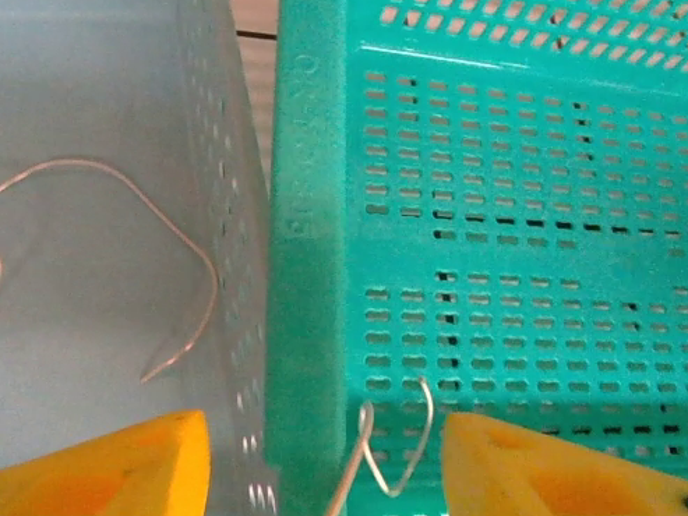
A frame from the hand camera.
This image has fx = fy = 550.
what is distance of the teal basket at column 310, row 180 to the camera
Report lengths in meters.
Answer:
0.129
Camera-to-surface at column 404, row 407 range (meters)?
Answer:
0.223
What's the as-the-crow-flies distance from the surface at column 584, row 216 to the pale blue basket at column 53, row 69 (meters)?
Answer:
0.262
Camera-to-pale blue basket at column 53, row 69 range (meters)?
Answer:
0.235
